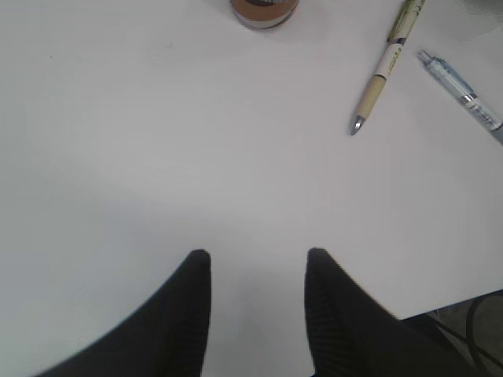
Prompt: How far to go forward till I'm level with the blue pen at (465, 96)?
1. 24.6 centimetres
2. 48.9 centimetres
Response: 1

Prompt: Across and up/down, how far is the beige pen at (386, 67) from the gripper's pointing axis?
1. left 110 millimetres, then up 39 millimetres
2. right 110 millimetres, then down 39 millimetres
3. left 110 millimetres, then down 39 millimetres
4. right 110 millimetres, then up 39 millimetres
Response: 4

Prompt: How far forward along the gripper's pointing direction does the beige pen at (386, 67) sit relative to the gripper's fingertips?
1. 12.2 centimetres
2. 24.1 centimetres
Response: 2

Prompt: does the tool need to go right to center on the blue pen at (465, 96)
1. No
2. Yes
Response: 2

